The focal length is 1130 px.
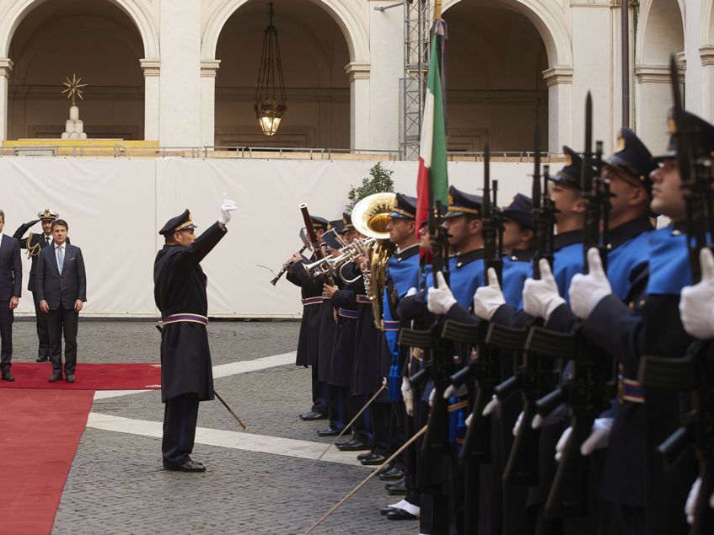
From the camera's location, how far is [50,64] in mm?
27964

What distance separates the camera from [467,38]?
28.8 metres

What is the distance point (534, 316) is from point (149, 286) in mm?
15672

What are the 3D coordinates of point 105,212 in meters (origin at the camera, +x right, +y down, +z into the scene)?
(-4.26, -0.93, 19.03)

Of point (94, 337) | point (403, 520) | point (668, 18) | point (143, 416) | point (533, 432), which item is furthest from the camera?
point (668, 18)

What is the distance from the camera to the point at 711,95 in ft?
63.3

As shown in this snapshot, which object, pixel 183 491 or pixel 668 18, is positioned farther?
pixel 668 18

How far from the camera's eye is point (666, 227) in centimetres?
371

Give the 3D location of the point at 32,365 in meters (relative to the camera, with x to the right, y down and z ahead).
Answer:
(-3.87, 1.17, 13.37)

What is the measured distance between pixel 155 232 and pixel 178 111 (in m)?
3.67

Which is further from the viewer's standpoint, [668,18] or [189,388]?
[668,18]

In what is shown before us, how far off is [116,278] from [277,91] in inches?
431

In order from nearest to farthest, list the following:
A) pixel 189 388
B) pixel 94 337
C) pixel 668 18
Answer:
pixel 189 388 → pixel 94 337 → pixel 668 18

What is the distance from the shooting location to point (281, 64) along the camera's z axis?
2858 cm

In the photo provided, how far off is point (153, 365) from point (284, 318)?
6386 millimetres

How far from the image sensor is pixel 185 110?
2190cm

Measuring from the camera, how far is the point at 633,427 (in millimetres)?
3598

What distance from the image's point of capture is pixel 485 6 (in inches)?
1056

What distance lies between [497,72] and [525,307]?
25.6 m

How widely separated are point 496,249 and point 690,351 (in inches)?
73.8

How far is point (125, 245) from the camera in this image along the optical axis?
1910cm

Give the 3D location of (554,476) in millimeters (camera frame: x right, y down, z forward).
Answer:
(724, 768, 4148)
